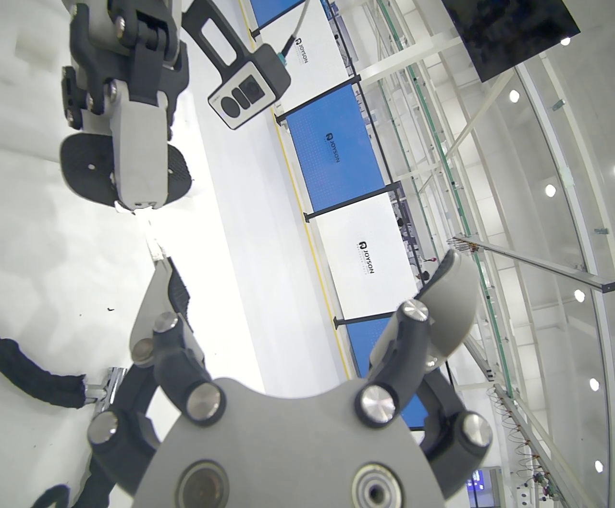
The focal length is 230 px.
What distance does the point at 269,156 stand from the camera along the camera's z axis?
2585mm

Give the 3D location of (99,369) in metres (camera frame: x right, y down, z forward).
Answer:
(-0.204, 0.132, 0.233)

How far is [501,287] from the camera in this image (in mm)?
3809

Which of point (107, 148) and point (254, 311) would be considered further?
point (254, 311)

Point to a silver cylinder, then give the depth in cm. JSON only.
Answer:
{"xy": [108, 382], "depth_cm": 22.7}

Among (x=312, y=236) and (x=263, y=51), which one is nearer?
(x=263, y=51)

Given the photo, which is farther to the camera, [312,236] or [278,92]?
[312,236]

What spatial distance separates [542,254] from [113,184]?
520.6cm

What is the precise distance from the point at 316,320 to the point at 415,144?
3659 millimetres

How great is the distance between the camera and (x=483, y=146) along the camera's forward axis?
3648 mm

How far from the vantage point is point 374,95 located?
385.1 centimetres

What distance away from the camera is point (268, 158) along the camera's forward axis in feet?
8.322

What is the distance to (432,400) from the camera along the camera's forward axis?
76 millimetres

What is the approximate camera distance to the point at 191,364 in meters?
0.072

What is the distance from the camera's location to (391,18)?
329.6 cm

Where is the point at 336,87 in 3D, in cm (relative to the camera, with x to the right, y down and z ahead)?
(52.1, -195.3, 281.8)

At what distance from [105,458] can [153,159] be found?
11.1 cm

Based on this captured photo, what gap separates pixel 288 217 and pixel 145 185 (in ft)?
8.099
